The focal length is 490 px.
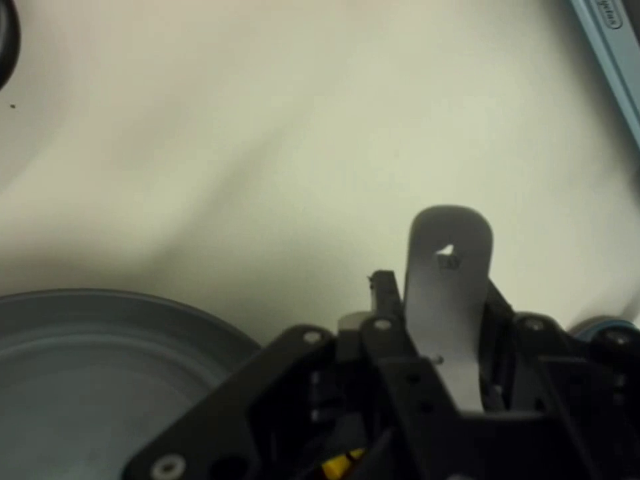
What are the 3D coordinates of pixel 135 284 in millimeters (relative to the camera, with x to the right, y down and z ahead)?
(-95, 23, 255)

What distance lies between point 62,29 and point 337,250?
0.174 m

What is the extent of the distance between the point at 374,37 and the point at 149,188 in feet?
0.471

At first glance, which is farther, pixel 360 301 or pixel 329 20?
pixel 360 301

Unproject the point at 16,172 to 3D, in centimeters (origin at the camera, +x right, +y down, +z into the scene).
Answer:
(-13.5, -3.0, 22.4)

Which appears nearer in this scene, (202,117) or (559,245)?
(202,117)

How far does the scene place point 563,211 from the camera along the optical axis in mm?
361

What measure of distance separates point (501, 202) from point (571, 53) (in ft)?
0.353

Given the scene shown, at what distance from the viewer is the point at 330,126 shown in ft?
0.889

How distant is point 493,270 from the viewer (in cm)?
34.9

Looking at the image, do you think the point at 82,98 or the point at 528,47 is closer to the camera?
the point at 82,98

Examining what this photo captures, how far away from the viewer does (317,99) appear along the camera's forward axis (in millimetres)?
264

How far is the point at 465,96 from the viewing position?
0.298m

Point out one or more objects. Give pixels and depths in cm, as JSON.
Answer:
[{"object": "handle", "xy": [447, 301], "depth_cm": 14.7}]

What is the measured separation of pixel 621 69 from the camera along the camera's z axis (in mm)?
289

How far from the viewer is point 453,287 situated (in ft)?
0.479

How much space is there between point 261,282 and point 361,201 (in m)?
0.076

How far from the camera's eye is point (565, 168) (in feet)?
1.147
